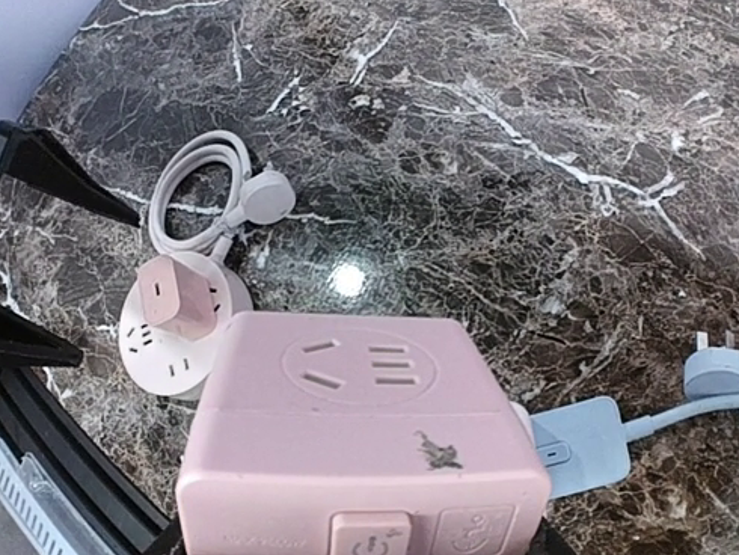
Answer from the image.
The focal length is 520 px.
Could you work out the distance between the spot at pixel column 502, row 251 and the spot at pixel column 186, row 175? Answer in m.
Roughly 0.262 metres in a straight line.
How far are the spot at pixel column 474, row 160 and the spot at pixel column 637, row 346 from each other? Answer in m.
Around 0.154 metres, point to point.
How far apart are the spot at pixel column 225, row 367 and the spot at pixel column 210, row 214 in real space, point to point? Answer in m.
Looks like 0.309 metres.
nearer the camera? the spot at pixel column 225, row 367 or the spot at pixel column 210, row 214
Going with the spot at pixel column 225, row 367.
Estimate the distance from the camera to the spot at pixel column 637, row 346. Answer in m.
It's about 0.259 metres away.
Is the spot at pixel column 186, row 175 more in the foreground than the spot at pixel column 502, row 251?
no
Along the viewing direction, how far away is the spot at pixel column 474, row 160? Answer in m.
About 0.325 metres.
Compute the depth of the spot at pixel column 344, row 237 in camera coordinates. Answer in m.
About 0.338 metres from the camera.
